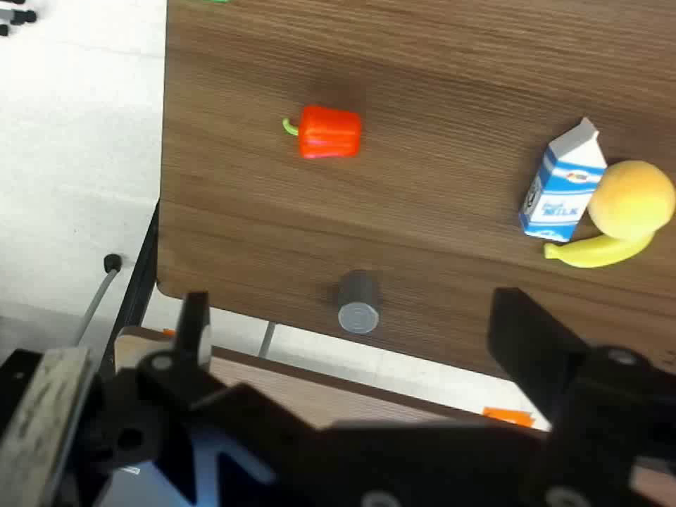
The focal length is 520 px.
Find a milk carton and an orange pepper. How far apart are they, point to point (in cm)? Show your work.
Milk carton: at (562, 186), depth ≈ 43.6 cm
Orange pepper: at (331, 132), depth ≈ 47.1 cm
Gap across the image ≈ 19.8 cm
Depth gap = 47.1 - 43.6 = 3.5 cm
Total distance = √(gap across the image² + depth gap²) = √(19.8² + 3.5²) = 20.1 cm
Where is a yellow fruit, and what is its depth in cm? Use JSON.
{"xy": [634, 199], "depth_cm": 42.1}
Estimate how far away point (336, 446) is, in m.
0.081
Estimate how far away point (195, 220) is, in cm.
62.3
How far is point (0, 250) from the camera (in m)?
1.913
